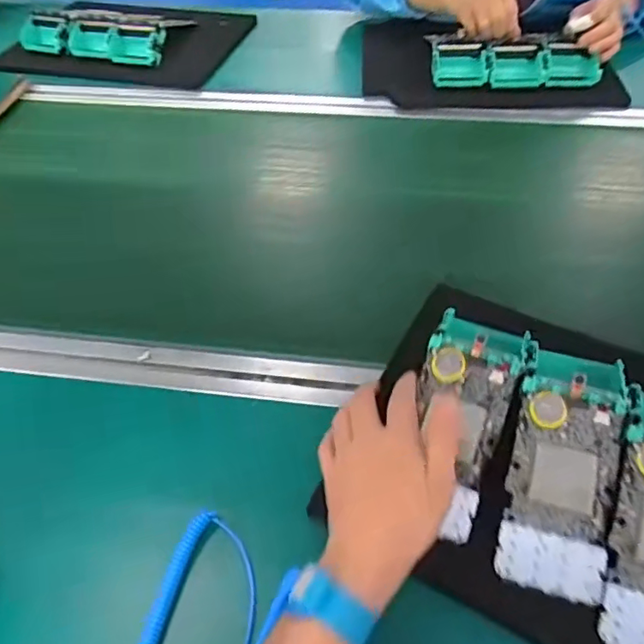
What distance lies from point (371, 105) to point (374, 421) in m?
0.53

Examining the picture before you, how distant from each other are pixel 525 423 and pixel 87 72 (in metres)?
0.79

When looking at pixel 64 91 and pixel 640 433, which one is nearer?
pixel 640 433

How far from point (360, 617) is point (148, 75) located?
0.78 metres

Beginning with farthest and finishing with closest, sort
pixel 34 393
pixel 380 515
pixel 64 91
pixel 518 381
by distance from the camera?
1. pixel 64 91
2. pixel 34 393
3. pixel 518 381
4. pixel 380 515

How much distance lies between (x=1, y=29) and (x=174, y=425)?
772mm

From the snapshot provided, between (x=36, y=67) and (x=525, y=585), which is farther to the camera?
(x=36, y=67)

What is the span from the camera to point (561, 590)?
0.36 metres

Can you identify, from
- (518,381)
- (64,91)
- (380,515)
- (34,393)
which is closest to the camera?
(380,515)

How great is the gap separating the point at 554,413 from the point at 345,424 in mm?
148

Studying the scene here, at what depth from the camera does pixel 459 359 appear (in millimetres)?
422

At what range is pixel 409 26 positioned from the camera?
0.86 m

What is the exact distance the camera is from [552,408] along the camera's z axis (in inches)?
15.61

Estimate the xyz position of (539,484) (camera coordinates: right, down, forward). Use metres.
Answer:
(0.147, 0.110, 0.380)

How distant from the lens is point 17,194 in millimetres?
739

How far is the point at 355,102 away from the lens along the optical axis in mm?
781

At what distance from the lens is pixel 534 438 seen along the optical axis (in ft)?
1.29

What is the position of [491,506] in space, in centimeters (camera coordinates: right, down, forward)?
(11.5, 12.6, 38.3)

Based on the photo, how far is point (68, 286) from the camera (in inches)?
29.80

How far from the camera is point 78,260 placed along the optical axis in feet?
2.53

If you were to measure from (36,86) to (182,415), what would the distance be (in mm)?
515

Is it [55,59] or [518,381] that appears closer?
[518,381]

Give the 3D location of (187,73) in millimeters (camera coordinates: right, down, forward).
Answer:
(-194, -360, 811)
